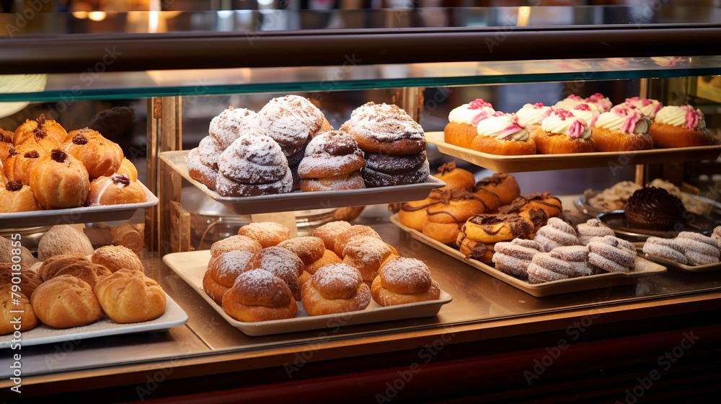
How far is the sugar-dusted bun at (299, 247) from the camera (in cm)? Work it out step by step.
Edge pixels: (276, 245), (324, 245)
Physical size ≈ 14.7 cm
Size in the image = 324 - 276 = 48 px
Focal length ≈ 730 px
Depth = focal length * physical size / size in the image = 730 * 14.7 / 48 = 223.6 cm
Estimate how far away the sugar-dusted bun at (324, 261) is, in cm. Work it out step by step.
Edge pixels: (304, 268), (337, 255)
Physical size ≈ 11.0 cm
Size in the image = sqrt((337 - 304)^2 + (268 - 255)^2) = 35 px
Depth = focal length * physical size / size in the image = 730 * 11.0 / 35 = 229.4 cm
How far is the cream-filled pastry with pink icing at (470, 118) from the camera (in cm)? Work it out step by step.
Edge pixels: (482, 99), (450, 143)
Physical size ≈ 19.7 cm
Size in the image = sqrt((482 - 450)^2 + (143 - 99)^2) = 54 px
Depth = focal length * physical size / size in the image = 730 * 19.7 / 54 = 266.3 cm
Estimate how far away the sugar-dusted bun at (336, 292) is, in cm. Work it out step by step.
Edge pixels: (301, 290), (370, 290)
Physical size ≈ 18.7 cm
Size in the image = 370 - 301 = 69 px
Depth = focal length * physical size / size in the image = 730 * 18.7 / 69 = 197.8 cm
